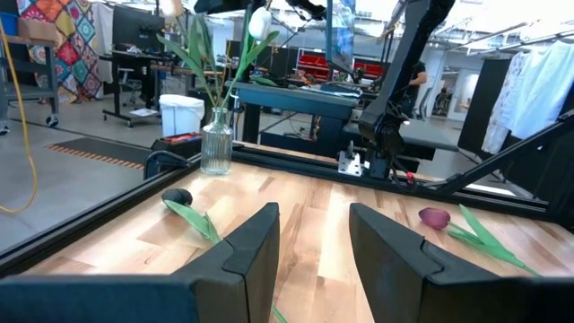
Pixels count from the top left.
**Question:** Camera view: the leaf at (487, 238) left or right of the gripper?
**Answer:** I'd say right.

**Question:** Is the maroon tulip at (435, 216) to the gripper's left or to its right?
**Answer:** Right, I think.

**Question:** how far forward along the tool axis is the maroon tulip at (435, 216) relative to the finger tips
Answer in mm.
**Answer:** 323 mm along the approach axis.

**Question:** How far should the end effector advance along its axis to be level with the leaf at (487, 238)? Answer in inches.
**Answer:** Roughly 10 in ahead of the tips.

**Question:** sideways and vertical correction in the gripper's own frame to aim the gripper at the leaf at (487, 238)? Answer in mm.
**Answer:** Go 281 mm right and 193 mm down.

